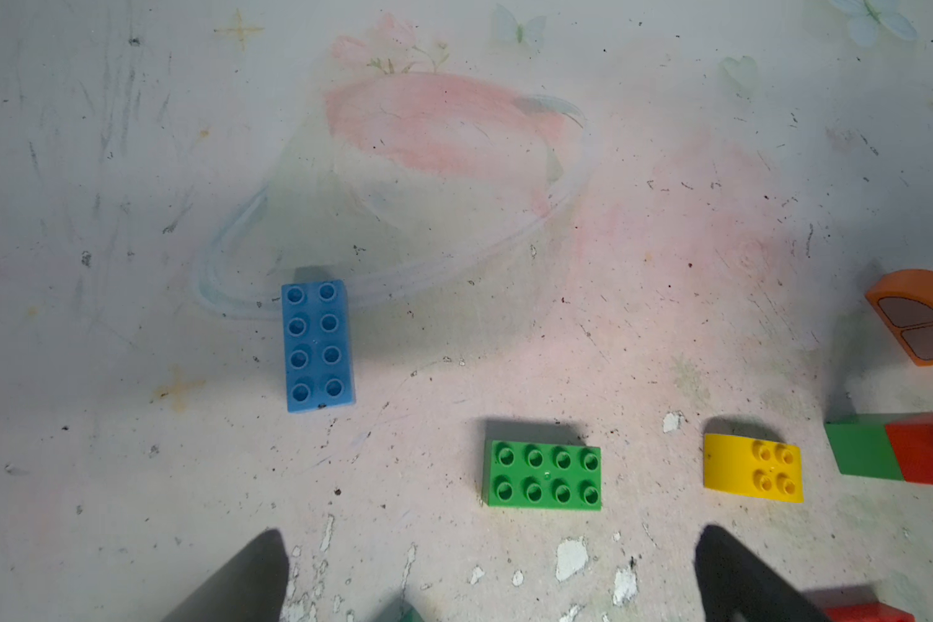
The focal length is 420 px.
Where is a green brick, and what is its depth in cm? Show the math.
Location: (534, 476)
Endpoints: (483, 473), (601, 478)
Size in pixels = √((601 - 483)² + (478 - 473)²) = 118 px
Real size ≈ 6.5 cm
Distance from the camera = focal length × real size / size in pixels = 420 × 6.5 / 118 = 23.1 cm
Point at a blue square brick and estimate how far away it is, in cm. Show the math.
Location: (320, 383)
Endpoints: (284, 348), (349, 343)
Size in pixels = √((349 - 284)² + (348 - 343)²) = 65 px
Real size ≈ 3.2 cm
Distance from the camera = focal length × real size / size in pixels = 420 × 3.2 / 65 = 20.7 cm
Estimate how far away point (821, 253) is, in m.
0.33
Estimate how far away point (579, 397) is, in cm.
26.0
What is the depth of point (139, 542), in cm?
20.1
